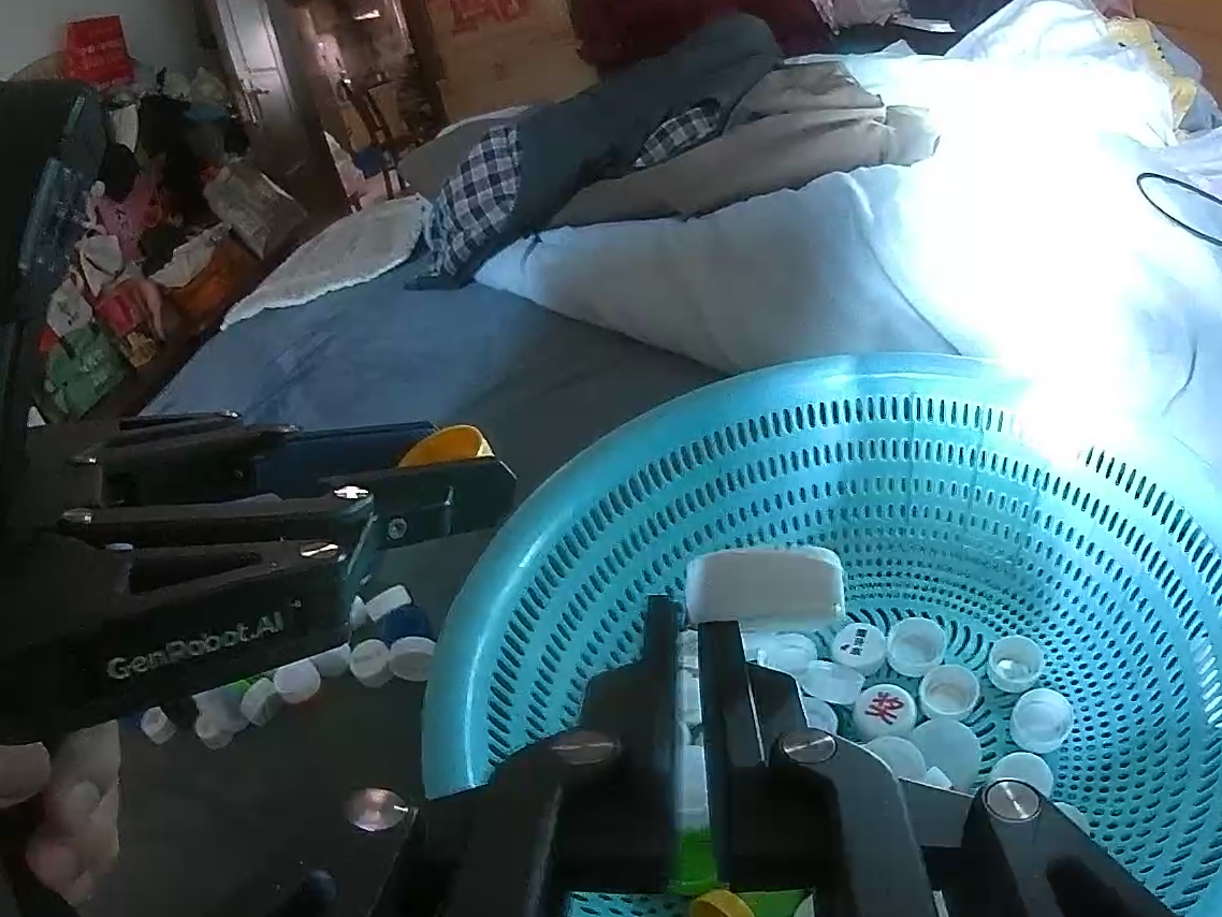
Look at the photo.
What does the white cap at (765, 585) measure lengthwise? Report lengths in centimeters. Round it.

3 cm

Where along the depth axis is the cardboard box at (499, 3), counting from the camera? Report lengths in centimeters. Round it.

144 cm

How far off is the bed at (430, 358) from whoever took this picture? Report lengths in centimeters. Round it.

71 cm

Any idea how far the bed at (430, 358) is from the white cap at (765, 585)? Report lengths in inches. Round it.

26 in

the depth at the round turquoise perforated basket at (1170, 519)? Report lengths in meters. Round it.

0.24 m

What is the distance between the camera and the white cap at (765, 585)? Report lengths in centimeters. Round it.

13 cm

